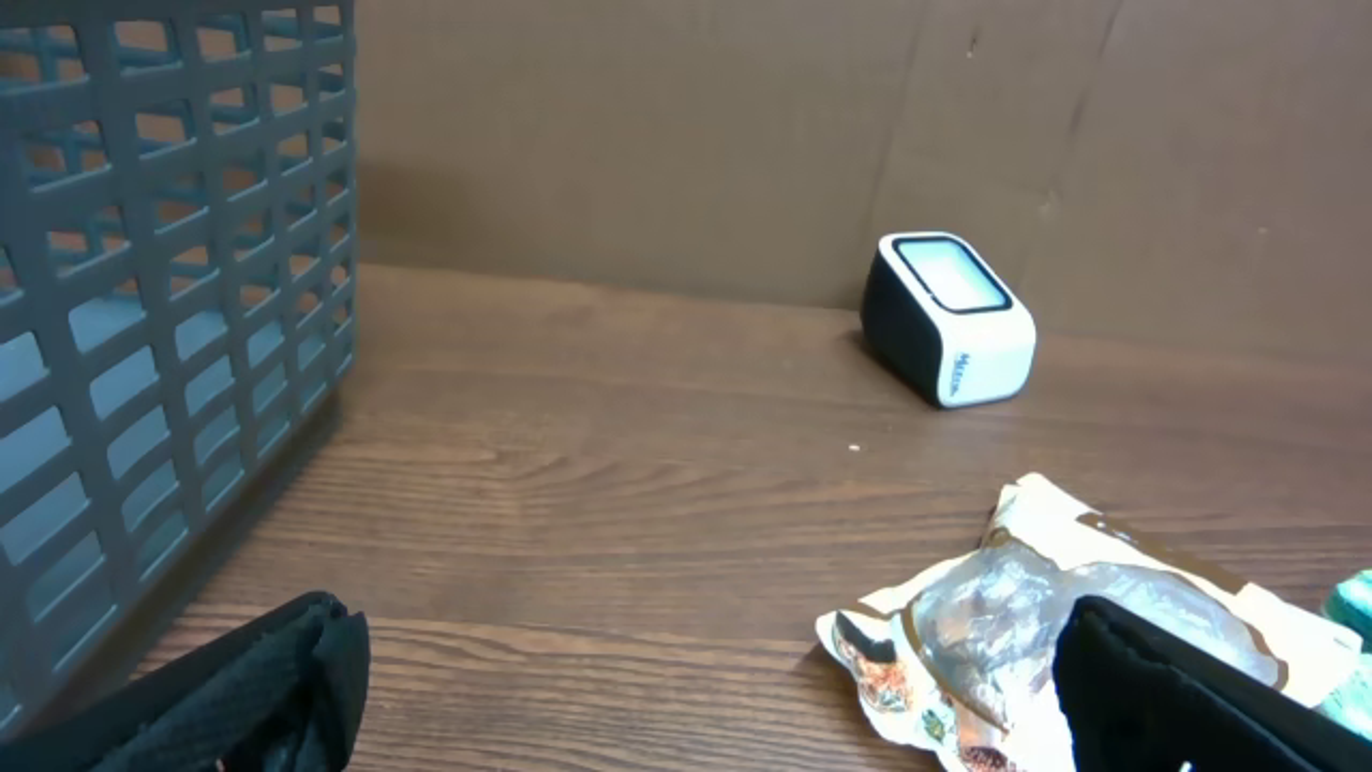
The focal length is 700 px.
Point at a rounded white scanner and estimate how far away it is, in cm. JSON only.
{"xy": [946, 320], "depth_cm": 47.3}
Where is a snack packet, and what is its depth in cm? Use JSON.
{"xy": [946, 640], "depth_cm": 28.4}
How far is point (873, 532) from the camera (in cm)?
37.2
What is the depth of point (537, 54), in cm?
53.5
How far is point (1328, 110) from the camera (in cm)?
54.0
